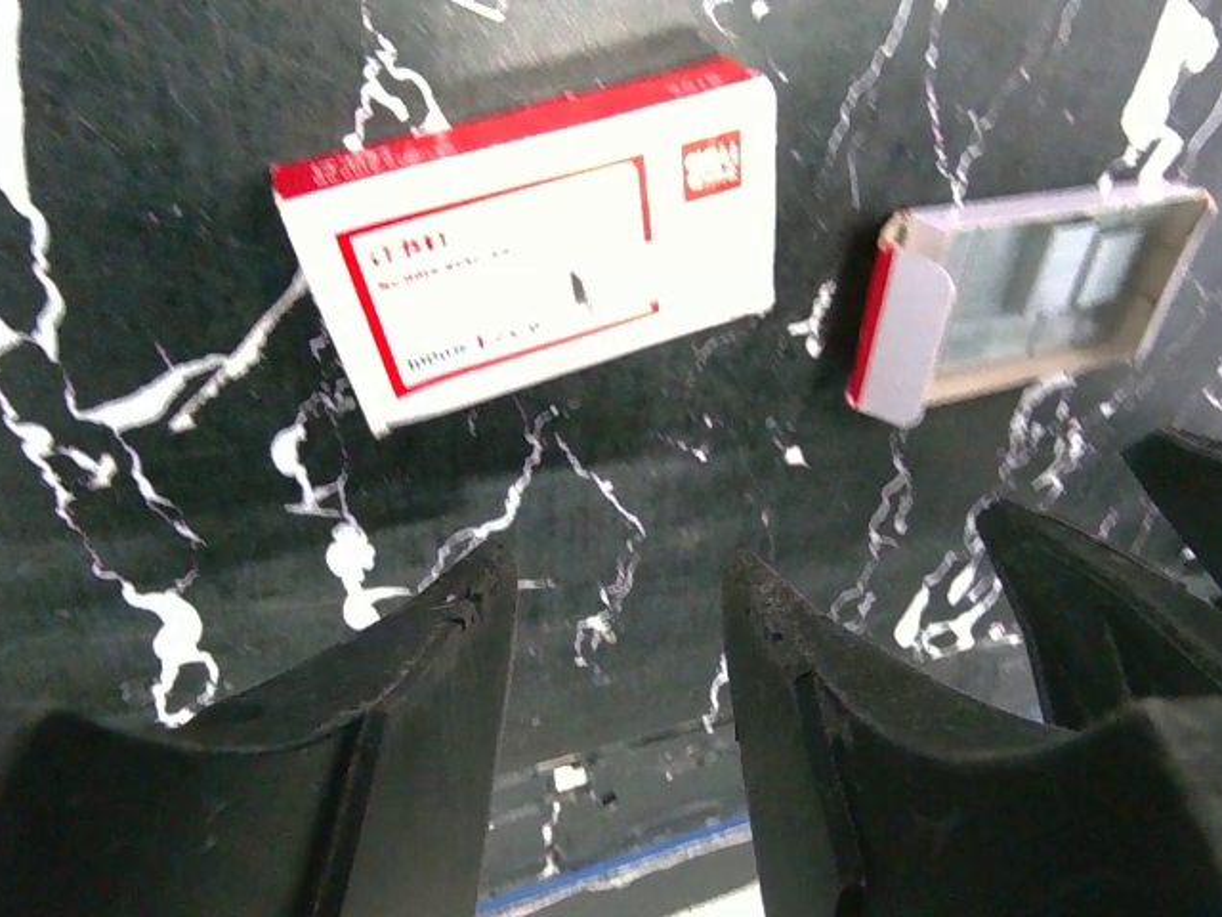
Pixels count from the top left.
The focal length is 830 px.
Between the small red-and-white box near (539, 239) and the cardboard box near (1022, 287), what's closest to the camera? the small red-and-white box
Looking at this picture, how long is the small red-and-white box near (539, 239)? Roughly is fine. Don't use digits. sixty-eight millimetres
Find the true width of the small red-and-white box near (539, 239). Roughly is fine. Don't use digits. thirty-eight millimetres
